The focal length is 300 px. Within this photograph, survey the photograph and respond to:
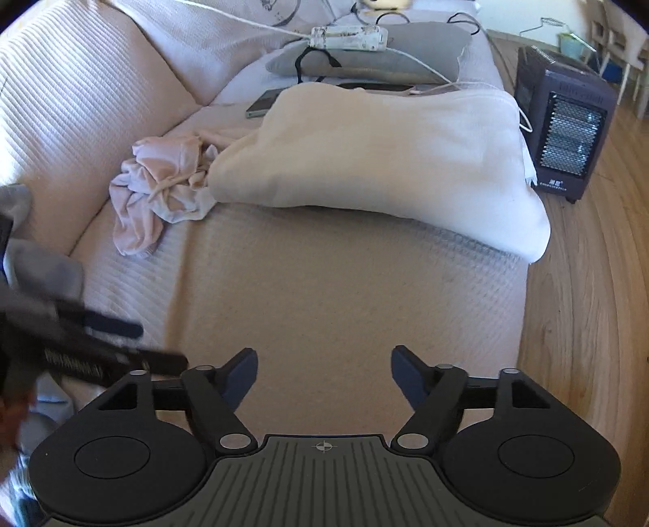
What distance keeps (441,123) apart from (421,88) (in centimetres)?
24.4

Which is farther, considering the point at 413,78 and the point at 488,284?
the point at 413,78

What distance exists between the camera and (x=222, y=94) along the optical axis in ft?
1.93

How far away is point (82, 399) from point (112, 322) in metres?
0.16

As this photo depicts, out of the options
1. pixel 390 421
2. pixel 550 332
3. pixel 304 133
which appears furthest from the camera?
pixel 550 332

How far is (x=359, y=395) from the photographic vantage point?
0.21m

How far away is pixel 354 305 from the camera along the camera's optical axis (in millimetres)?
244

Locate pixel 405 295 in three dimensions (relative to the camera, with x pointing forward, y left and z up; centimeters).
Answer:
(23.8, -6.4, -1.1)

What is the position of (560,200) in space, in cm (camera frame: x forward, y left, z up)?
(74.0, -75.5, 26.1)

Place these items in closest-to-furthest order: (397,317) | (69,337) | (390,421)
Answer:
(69,337)
(390,421)
(397,317)

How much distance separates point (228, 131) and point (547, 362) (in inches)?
29.86

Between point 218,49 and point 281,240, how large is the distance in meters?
0.62

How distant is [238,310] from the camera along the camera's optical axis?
26.5 centimetres

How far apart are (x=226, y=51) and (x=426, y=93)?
516 mm

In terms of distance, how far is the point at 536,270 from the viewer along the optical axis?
0.64 metres

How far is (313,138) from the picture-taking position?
0.27 metres

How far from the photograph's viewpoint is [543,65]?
0.45 meters

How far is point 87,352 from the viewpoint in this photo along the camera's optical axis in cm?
12.7

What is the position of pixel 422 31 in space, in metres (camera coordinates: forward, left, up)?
(0.430, -0.190, 0.499)

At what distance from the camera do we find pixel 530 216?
20.8 centimetres

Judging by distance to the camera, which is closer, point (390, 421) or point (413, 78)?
point (390, 421)

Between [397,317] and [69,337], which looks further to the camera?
[397,317]

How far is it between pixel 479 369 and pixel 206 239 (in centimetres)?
30.2
